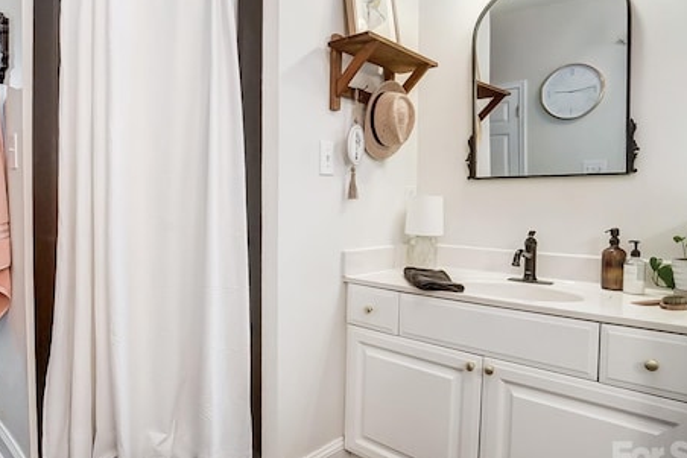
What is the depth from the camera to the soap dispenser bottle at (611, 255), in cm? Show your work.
Edge pixels: (617, 227), (610, 290)
Physical size across the view ≈ 23.3 cm
Size in pixels = √((617 − 610)² + (290 − 227)²) = 63 px
Focal length ≈ 440 px
Depth = focal length × physical size / size in pixels = 440 × 23.3 / 63 = 162.7 cm
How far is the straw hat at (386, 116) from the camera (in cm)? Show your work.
Edge pixels: (388, 81), (388, 159)
Physical size across the view ≈ 33.4 cm
Size in pixels = 159 − 81 = 78 px
Depth = focal length × physical size / size in pixels = 440 × 33.4 / 78 = 188.4 cm
